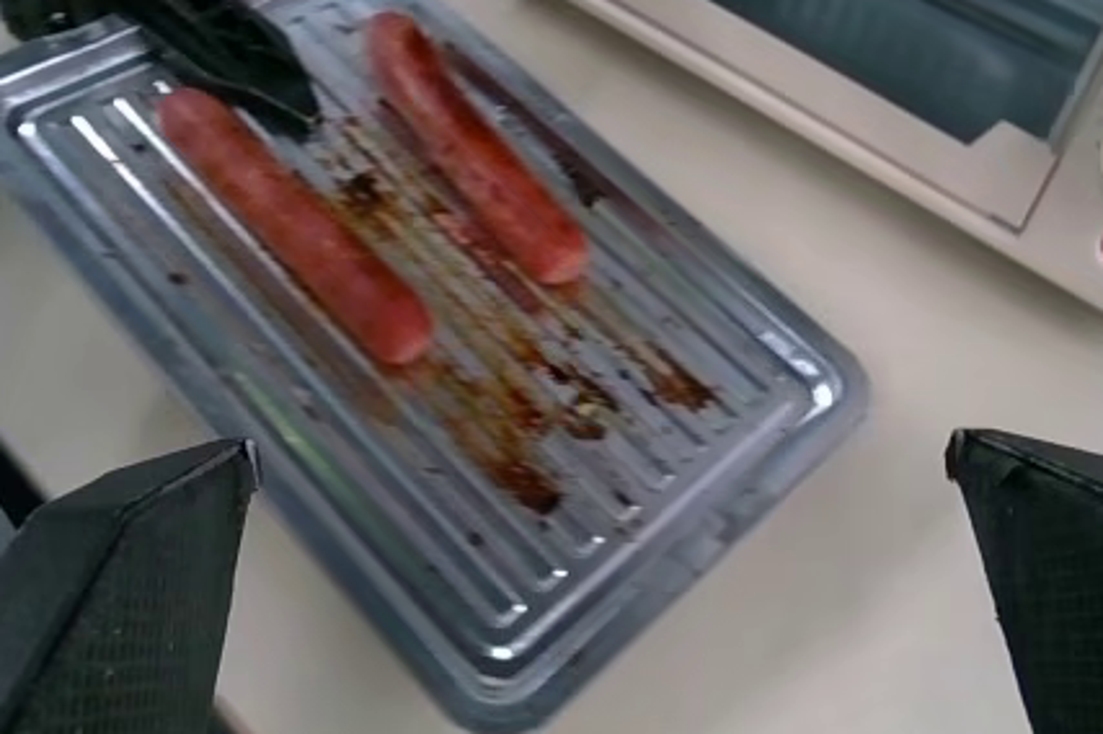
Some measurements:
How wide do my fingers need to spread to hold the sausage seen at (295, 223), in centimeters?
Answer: About 2.1 centimeters.
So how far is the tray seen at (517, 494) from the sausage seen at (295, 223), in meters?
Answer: About 0.095 meters, straight-line.
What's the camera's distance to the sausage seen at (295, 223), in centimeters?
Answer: Roughly 27.2 centimeters.
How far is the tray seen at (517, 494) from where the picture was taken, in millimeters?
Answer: The tray seen at (517, 494) sits about 249 millimeters away.
